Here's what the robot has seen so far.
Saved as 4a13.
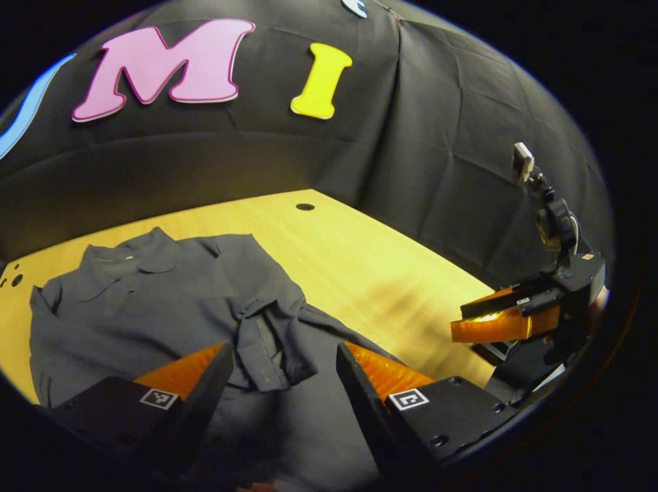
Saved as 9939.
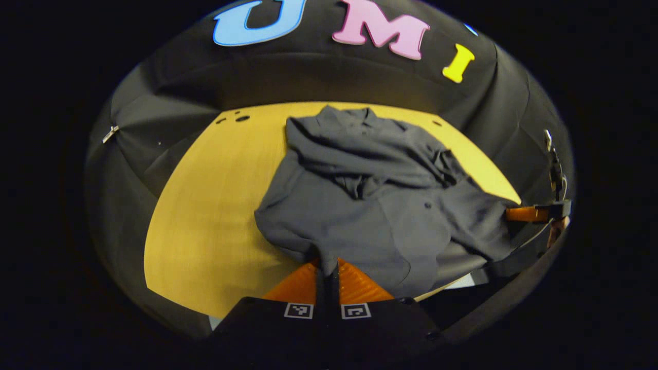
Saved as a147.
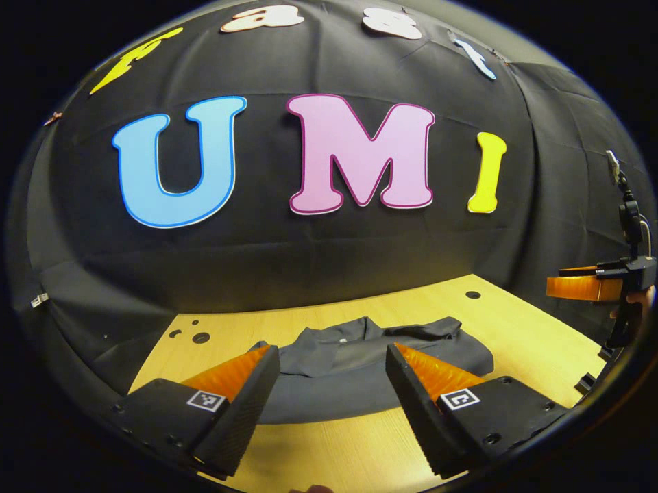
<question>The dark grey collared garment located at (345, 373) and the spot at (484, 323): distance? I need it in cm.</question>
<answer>40.6</answer>
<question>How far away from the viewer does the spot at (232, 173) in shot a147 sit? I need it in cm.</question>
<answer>40.7</answer>
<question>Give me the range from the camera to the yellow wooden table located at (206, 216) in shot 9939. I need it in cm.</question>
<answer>22.8</answer>
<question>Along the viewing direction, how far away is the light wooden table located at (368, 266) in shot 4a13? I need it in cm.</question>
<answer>43.0</answer>
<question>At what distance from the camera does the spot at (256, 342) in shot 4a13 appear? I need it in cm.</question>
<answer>20.2</answer>
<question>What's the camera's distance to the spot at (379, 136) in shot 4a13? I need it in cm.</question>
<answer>67.6</answer>
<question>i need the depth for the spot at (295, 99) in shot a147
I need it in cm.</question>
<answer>36.4</answer>
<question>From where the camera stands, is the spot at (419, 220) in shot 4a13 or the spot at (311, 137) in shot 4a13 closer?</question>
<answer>spot at (311, 137) in shot 4a13</answer>
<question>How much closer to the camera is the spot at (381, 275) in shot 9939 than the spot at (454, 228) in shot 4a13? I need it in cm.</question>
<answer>45.2</answer>
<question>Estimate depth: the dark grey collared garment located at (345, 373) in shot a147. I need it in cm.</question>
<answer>37.3</answer>
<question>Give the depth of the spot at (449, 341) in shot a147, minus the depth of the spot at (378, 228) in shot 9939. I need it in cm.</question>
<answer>17.4</answer>
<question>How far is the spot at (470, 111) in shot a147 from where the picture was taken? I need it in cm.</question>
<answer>41.5</answer>
